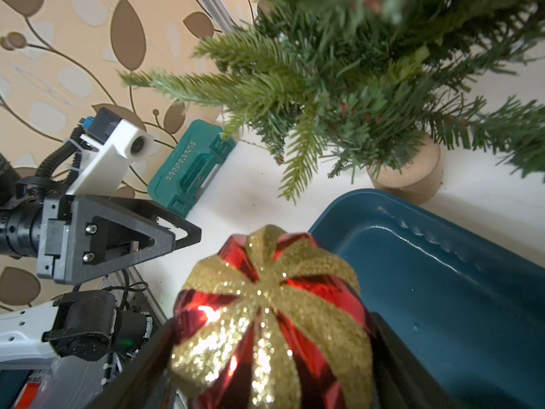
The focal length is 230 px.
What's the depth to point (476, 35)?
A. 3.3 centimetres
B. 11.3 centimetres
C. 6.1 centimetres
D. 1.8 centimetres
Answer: B
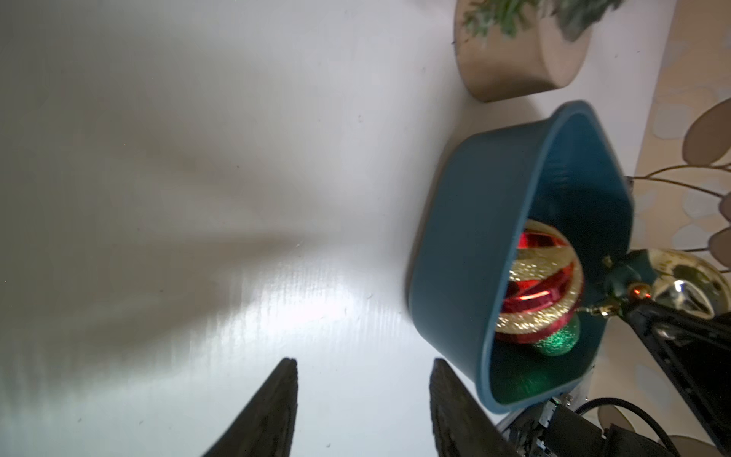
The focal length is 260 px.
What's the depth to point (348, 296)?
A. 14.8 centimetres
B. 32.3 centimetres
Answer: A
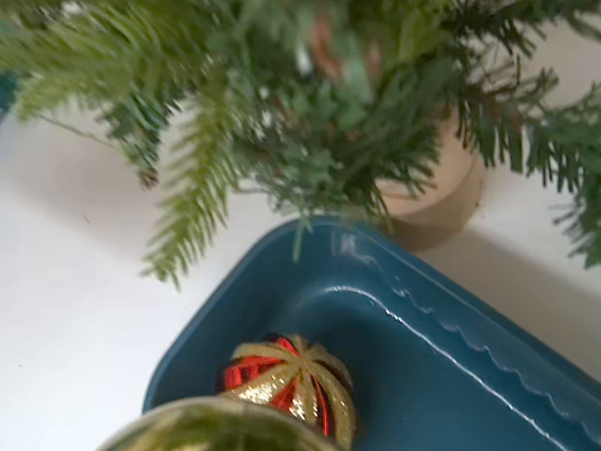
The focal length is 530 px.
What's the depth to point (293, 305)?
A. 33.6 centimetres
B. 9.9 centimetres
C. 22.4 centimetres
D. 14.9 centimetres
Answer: A
